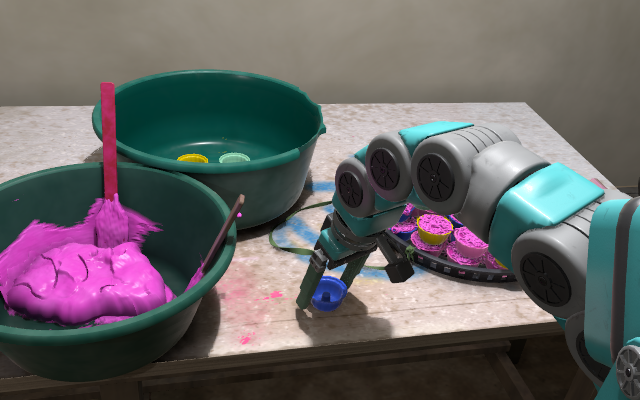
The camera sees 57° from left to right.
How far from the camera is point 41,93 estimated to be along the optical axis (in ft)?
4.54

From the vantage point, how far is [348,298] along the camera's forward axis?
88.1 cm

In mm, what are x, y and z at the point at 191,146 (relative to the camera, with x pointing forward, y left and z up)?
(1225, 267, 111)

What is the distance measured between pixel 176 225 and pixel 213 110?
41.0 cm

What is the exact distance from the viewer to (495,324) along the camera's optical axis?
861 mm

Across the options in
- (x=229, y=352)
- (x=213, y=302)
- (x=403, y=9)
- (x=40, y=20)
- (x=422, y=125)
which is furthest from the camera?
(x=403, y=9)

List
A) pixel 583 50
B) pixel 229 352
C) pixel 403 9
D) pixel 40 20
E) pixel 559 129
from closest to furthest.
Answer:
1. pixel 229 352
2. pixel 40 20
3. pixel 403 9
4. pixel 583 50
5. pixel 559 129

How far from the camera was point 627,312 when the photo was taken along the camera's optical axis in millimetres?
319

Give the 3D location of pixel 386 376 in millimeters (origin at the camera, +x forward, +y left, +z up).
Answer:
(1729, -195, -516)

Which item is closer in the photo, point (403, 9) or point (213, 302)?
point (213, 302)

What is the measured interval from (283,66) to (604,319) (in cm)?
123.2

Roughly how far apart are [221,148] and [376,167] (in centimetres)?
67.8

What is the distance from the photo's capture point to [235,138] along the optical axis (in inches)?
48.98

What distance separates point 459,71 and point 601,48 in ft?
1.38

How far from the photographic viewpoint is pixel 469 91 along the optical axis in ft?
5.36

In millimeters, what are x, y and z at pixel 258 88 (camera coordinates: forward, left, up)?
(1195, 124, 226)

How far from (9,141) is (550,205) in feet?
3.57

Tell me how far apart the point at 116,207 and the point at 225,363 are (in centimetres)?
28.7

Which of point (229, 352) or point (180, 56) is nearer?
point (229, 352)

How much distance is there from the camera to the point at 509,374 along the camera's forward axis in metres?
1.49

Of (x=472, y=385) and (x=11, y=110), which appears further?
(x=472, y=385)

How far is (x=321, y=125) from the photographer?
1.02 metres

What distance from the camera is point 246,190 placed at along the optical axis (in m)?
0.93
